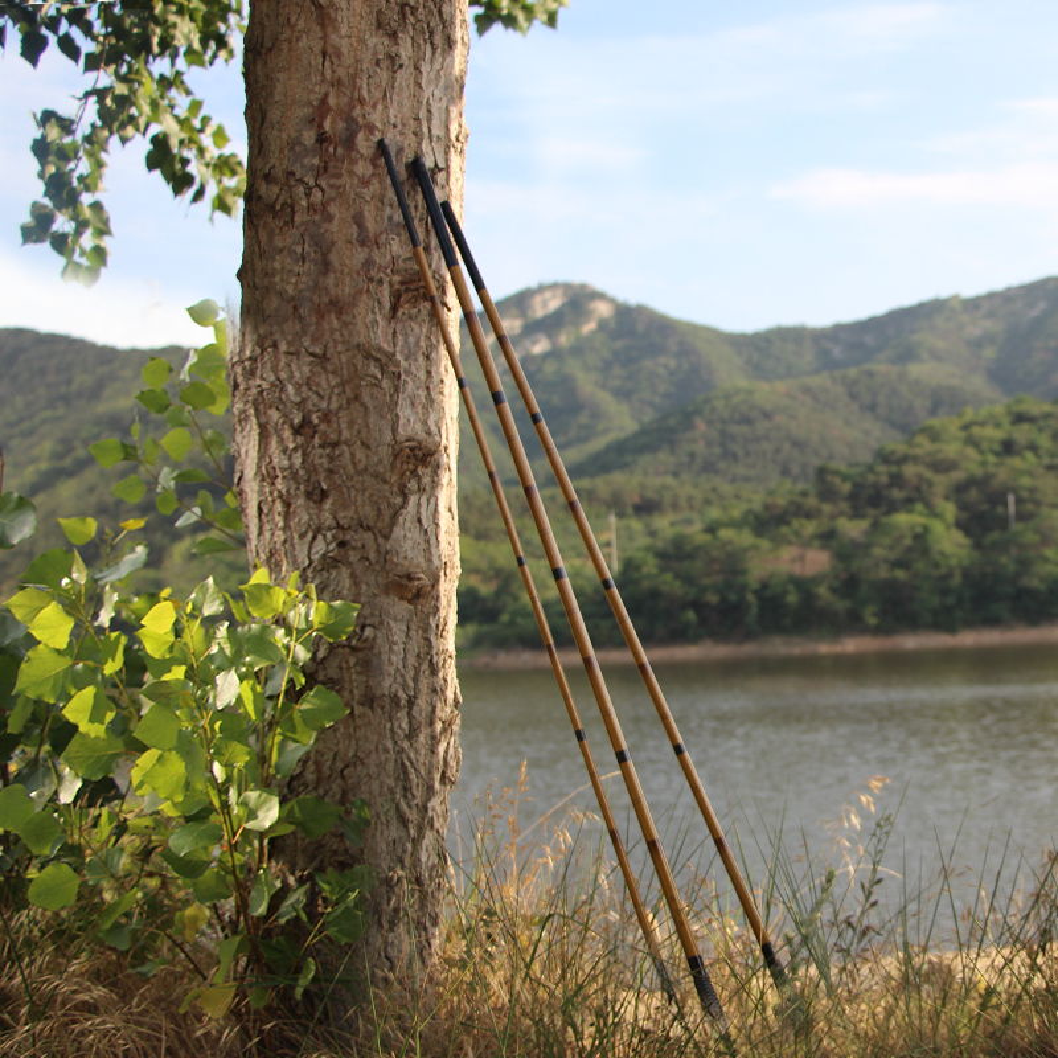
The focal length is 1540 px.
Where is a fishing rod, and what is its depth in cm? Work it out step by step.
Pixel: (570, 614)
Edge pixels: (418, 158), (729, 1050)
Size in pixels = sqrt((729 - 418)^2 + (1050 - 158)^2) = 945 px
Actual size ≈ 110.8 cm
Distance = focal length * actual size / size in pixels = 1540 * 110.8 / 945 = 180.6 cm
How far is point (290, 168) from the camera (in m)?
1.855
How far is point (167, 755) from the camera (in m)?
1.614
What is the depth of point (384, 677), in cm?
182.1
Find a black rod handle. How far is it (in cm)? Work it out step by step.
Pixel: (434, 212)
Edge pixels: (417, 158), (452, 267)
Size in pixels = sqrt((452 - 417)^2 + (267 - 158)^2) = 114 px
Actual size ≈ 14.0 cm
Distance = focal length * actual size / size in pixels = 1540 * 14.0 / 114 = 189.1 cm
